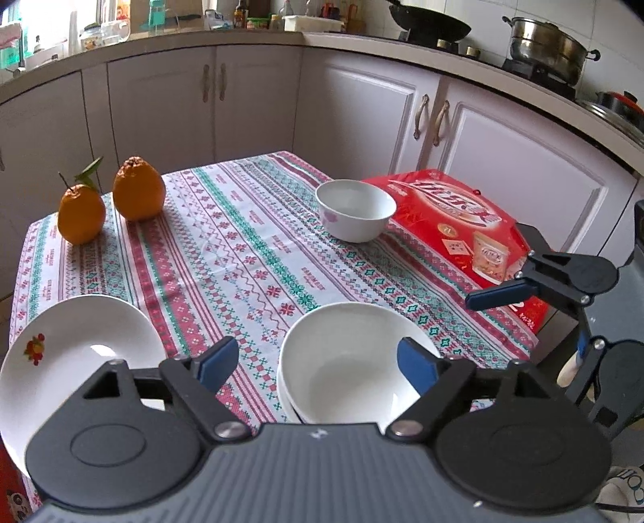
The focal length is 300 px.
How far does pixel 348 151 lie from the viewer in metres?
1.05

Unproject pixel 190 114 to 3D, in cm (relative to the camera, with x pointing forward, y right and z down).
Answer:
(89.5, -45.7, -56.1)

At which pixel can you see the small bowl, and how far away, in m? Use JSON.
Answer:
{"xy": [356, 208], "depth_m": 0.438}

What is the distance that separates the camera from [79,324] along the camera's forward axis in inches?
8.50

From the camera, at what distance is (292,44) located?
0.93m

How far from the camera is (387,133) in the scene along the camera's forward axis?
2.877 feet

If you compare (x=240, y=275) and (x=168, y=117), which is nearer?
(x=240, y=275)

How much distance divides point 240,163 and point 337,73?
661 millimetres

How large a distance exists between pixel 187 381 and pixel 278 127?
127.8 centimetres

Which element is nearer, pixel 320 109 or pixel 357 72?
pixel 357 72

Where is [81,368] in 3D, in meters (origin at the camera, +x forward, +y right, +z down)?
(0.202, -0.221, 0.091)

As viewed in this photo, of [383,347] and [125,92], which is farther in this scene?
[125,92]

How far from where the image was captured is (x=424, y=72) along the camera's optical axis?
673mm

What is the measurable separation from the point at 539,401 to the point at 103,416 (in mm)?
109

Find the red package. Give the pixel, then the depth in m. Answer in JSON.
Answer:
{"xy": [455, 225], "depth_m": 0.508}

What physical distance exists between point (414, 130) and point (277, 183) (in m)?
0.53

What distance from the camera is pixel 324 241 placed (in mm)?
399

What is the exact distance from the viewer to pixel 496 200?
69.6cm

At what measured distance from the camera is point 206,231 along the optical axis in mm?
385
